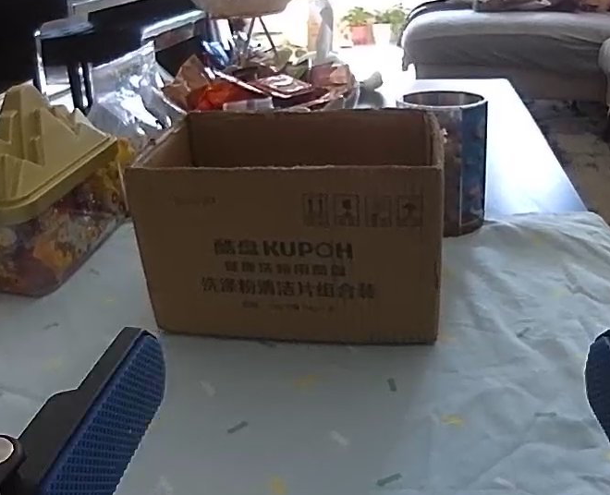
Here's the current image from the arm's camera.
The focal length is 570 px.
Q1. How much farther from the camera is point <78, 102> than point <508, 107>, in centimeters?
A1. Around 128.6 centimeters.

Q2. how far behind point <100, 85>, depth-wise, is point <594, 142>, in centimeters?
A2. Around 115.3 centimeters.

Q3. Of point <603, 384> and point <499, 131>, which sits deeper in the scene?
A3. Point <499, 131>.

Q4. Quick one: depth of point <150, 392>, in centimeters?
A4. Around 11.2 centimeters.

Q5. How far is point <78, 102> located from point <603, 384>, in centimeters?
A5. Around 248.9 centimeters.

